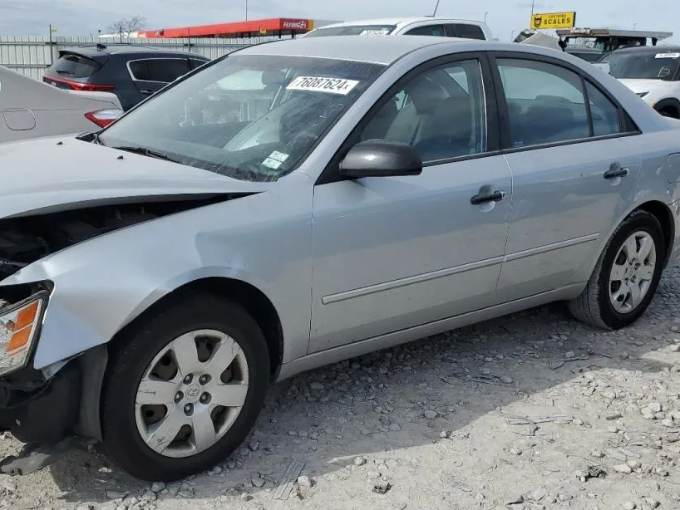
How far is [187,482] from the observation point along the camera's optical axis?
10.6 feet

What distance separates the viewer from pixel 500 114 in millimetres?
4353

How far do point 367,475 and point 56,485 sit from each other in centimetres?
121

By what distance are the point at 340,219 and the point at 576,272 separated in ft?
6.11

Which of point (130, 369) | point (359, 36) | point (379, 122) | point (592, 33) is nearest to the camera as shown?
point (130, 369)

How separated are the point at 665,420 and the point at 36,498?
111 inches

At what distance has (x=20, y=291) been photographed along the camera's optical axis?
9.50ft

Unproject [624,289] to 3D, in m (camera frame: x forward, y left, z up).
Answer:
(5.22, -1.68, -0.21)

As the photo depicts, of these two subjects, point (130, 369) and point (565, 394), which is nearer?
point (130, 369)

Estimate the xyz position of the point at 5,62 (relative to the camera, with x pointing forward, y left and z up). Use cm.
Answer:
(2066, 828, 478)

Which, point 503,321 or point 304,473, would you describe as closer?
point 304,473

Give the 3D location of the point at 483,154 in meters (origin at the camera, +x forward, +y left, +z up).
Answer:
(4.23, -0.69, 0.48)

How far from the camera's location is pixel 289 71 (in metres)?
4.13

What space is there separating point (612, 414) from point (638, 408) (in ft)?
0.54

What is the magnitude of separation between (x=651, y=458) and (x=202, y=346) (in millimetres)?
1970

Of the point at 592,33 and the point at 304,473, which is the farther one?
the point at 592,33

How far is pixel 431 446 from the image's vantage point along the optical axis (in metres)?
3.67

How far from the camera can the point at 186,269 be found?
3035mm

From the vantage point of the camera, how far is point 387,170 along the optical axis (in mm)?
3440

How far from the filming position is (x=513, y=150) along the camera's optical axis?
172 inches

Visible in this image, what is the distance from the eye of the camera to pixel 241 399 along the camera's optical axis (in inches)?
130

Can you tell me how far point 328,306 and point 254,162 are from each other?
681mm

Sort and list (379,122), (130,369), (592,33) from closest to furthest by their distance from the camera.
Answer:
(130,369), (379,122), (592,33)
